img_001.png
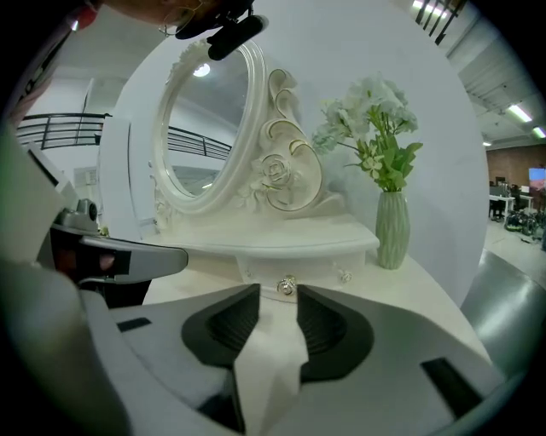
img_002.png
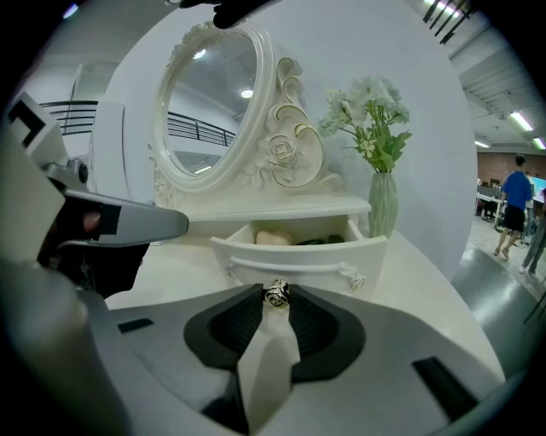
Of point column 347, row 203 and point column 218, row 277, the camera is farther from point column 218, row 277.
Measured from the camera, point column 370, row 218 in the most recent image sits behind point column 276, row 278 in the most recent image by 101 mm.
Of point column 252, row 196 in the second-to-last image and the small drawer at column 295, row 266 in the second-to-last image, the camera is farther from point column 252, row 196 in the second-to-last image.
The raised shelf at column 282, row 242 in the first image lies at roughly 132 mm from the camera.
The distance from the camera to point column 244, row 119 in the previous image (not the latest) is 221 mm.
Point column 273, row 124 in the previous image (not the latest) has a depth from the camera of 208 mm.
